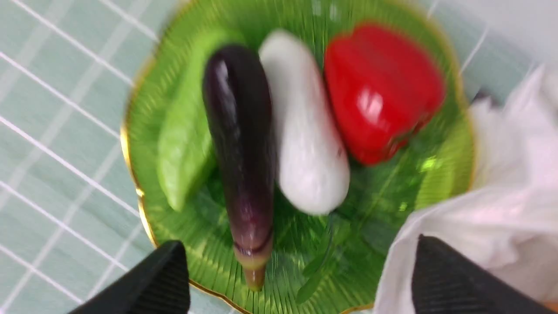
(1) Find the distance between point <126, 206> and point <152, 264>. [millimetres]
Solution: Approximately 194 millimetres
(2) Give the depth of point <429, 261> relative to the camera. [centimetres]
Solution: Approximately 9.8 centimetres
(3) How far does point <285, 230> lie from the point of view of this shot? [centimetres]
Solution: Approximately 25.9 centimetres
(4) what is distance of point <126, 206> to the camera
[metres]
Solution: Approximately 0.270 metres
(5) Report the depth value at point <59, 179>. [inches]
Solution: Approximately 10.4 inches
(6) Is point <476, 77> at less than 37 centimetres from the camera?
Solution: Yes
